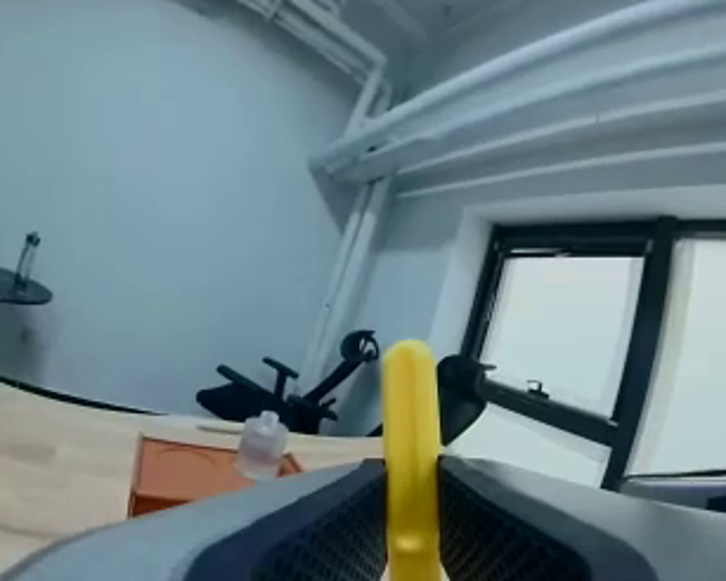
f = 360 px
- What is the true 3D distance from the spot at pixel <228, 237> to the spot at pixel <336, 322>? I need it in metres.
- 0.867 metres
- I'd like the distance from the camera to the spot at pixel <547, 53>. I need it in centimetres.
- 89.7 centimetres
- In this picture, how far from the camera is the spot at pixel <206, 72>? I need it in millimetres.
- 1975 millimetres
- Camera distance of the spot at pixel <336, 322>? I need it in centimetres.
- 211.2 centimetres
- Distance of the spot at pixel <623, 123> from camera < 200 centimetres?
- yes
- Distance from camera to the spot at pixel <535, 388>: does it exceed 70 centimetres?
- yes
